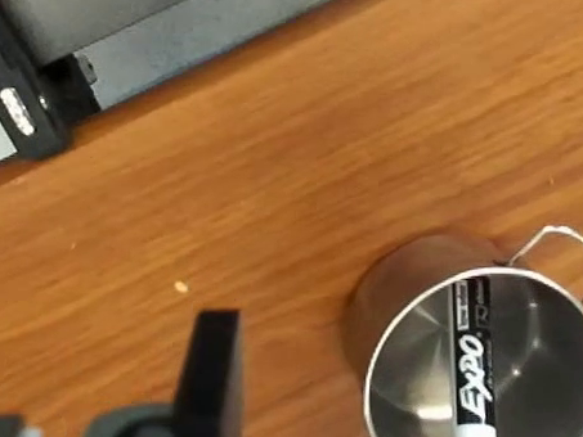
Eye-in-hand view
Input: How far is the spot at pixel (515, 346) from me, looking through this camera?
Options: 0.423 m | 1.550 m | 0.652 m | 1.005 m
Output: 0.423 m
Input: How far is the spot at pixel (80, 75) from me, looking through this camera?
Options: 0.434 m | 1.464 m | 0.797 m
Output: 0.434 m
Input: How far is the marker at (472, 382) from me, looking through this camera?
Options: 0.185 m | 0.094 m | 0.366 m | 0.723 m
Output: 0.366 m
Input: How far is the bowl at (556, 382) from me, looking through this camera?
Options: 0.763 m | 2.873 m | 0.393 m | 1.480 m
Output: 0.393 m
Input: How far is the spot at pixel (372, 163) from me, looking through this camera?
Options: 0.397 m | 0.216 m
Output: 0.397 m
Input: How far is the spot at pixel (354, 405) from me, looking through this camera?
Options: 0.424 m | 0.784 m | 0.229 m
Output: 0.424 m
